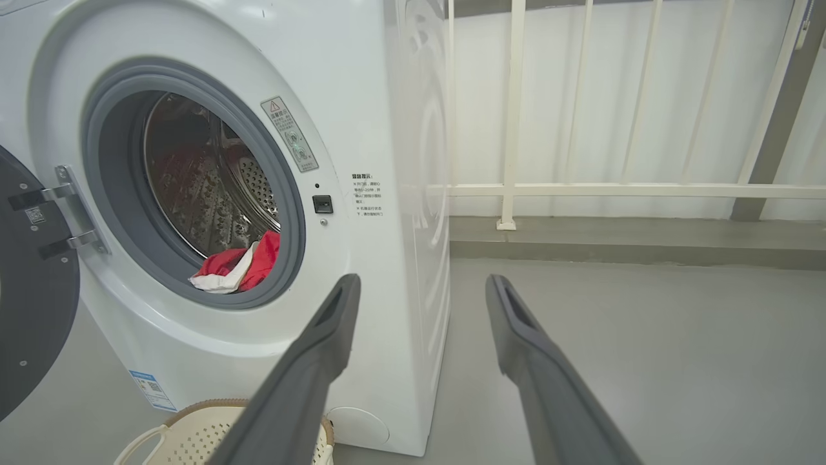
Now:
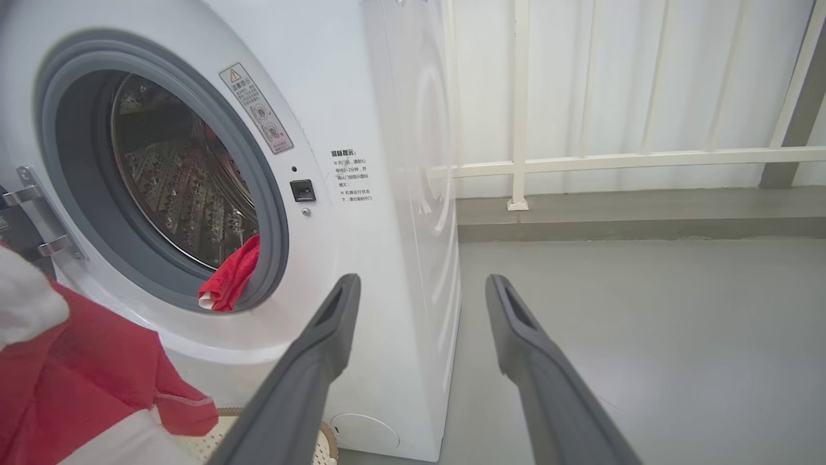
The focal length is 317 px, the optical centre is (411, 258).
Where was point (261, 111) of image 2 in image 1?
[293, 137]
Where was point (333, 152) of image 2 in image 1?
[353, 175]
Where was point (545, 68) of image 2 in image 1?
[536, 101]
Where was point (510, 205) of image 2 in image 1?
[499, 225]
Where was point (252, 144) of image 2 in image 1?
[282, 163]
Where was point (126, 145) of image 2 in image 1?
[154, 152]
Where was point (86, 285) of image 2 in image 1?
[105, 278]
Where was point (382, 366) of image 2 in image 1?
[379, 362]
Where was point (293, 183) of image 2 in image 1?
[314, 197]
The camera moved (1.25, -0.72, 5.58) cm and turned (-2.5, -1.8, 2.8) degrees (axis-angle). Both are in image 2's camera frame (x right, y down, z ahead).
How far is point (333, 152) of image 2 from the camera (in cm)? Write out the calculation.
Same point in image 1: (353, 175)
Lens distortion: small
Corrected for the turn = (353, 175) rotated by (2.5, 1.8, -2.8) degrees = (358, 163)
Disparity in x = 358 - 333 = 25 px
Pixels from centre = 358 - 411 = -53 px
Depth = (focal length * move right - pixels from centre * move ahead) / disparity = (317 * 1.25 - (-53) * 5.58) / 25 = (396.25 - (-295.74)) / 25 = 691.99 / 25 = 27.7 cm
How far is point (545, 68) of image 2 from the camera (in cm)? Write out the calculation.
Same point in image 1: (536, 101)
Lens distortion: small
Corrected for the turn = (536, 101) rotated by (2.5, 1.8, -2.8) degrees = (542, 75)
Disparity in y = 75 - 68 = 7 px, too small to triangulate
Estimated depth ≈ 104.7 cm
